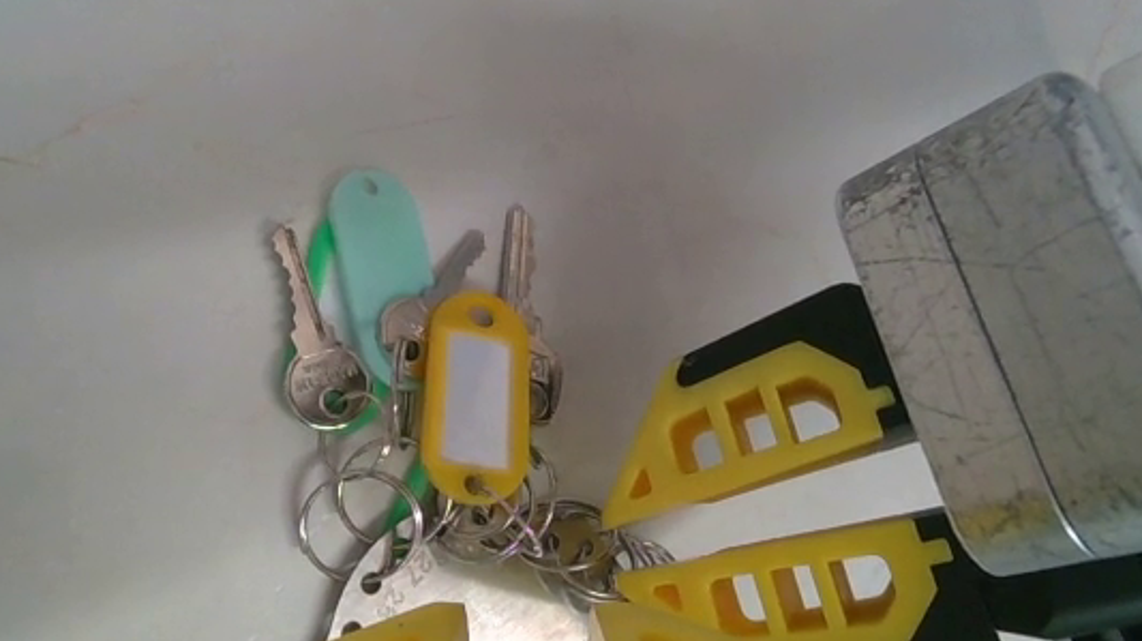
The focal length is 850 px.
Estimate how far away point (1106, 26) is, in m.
0.428
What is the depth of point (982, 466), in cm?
7.4
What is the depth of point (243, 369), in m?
0.163
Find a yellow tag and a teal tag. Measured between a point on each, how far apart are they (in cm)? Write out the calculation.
Yellow tag: pixel (474, 444), depth: about 16.7 cm
Teal tag: pixel (373, 213), depth: about 18.4 cm
Gap in the image plane: about 5.3 cm
Depth gap = 18.4 - 16.7 = 1.7 cm
Straight-line distance = sqrt(gap in the image plane^2 + depth gap^2) = sqrt(5.3^2 + 1.7^2) = 5.6 cm
